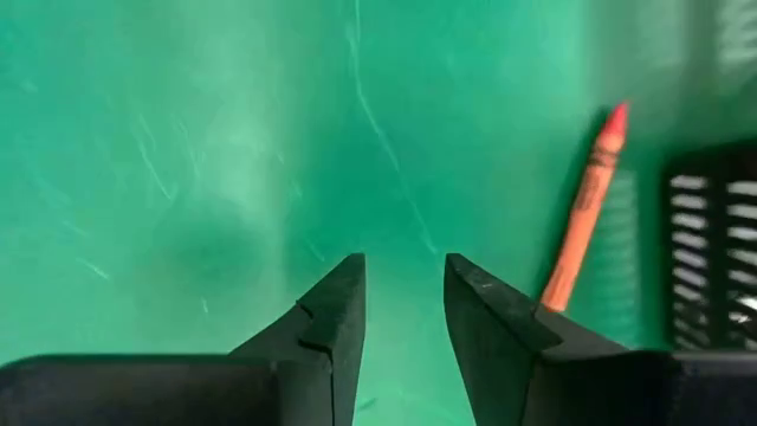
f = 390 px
Along the approach vector, what's the offset from the TCP to the orange crayon at (610,141)? Tell me briefly.
=> About 0.040 m along the axis.
Q: in the gripper frame, how should the end effector translate to align with the orange crayon at (610,141)? Answer in a sentence.
=> Move 0.073 m to the right and 0.030 m up to align with the orange crayon at (610,141).
